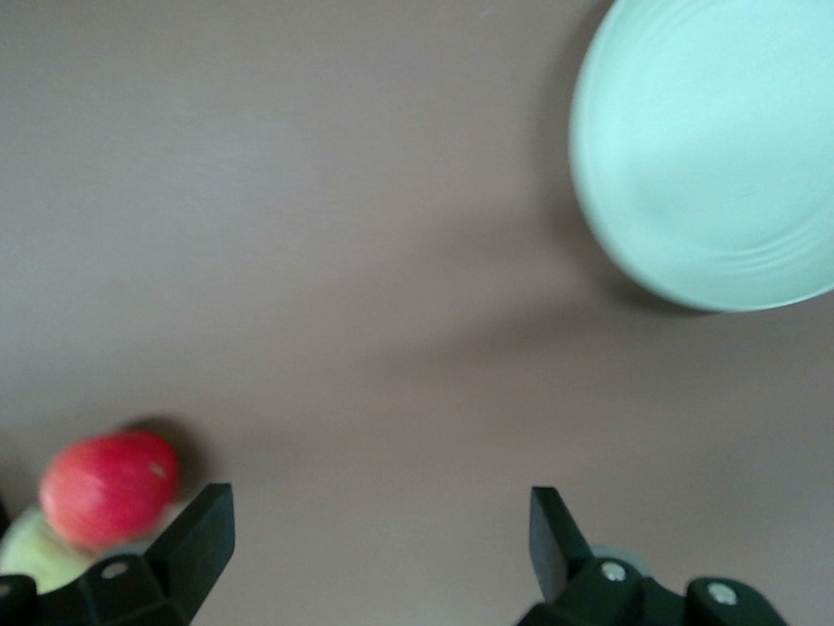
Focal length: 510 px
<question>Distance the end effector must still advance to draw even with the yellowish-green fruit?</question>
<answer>The yellowish-green fruit: 15.3 cm.</answer>
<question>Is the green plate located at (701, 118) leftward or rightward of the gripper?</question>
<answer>That's right.</answer>
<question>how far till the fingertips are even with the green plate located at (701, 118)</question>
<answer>The green plate located at (701, 118): 16.1 cm.</answer>
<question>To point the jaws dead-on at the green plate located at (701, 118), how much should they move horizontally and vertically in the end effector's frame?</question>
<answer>To center the green plate located at (701, 118) on the tool axis, the gripper moves 18.5 cm to the right and 16.3 cm up.</answer>
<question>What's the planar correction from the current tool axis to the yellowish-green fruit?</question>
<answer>About 24.1 cm to the left and 11.3 cm down.</answer>
